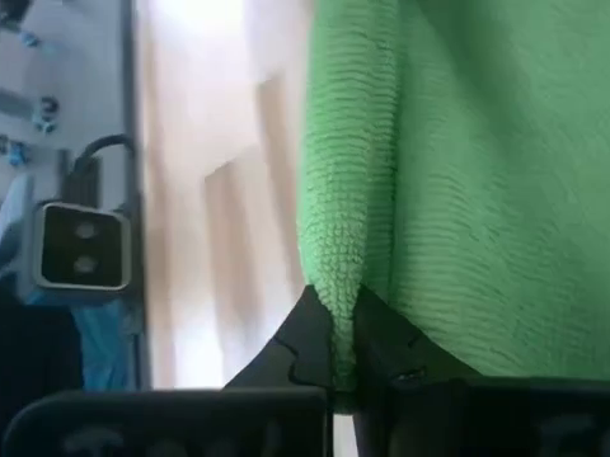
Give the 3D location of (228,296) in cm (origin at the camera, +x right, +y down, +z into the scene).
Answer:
(-3.3, 2.9, 17.4)

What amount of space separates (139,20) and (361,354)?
27.6cm

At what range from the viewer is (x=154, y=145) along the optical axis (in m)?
0.23

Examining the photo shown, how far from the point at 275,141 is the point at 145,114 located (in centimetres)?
11.6

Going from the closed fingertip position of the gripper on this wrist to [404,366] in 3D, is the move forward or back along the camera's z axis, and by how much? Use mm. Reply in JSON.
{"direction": "back", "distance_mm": 44}

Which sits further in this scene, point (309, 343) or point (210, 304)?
point (210, 304)

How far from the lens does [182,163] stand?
21.1 centimetres

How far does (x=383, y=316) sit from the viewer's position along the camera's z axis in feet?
0.28

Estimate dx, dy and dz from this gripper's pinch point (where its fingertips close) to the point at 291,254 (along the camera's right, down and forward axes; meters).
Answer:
(-0.011, -0.009, 0.044)

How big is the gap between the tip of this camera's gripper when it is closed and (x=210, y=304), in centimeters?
8.8

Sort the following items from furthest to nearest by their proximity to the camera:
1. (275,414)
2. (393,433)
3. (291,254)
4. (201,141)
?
(201,141), (291,254), (393,433), (275,414)

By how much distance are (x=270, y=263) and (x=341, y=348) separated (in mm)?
78

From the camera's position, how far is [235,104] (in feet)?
0.62

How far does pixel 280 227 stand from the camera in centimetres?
16.0

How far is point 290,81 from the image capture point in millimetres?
167

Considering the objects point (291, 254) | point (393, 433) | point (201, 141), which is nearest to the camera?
point (393, 433)

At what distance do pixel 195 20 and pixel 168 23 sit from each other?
30 millimetres

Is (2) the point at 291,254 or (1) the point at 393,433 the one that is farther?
(2) the point at 291,254

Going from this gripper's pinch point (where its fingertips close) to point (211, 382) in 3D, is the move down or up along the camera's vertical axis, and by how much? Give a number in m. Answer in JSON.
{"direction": "down", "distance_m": 0.046}

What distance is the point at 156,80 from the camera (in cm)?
24.0

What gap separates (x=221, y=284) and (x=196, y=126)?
84mm

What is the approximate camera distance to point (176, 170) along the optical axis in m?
0.21

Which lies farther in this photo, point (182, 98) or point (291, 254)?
point (182, 98)

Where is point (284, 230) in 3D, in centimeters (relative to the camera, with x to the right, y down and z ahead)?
(-0.8, 0.1, 15.9)

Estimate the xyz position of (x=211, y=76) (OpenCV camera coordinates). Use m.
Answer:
(-0.047, -0.076, 0.205)

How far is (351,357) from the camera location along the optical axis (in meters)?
0.08

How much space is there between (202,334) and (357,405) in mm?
116
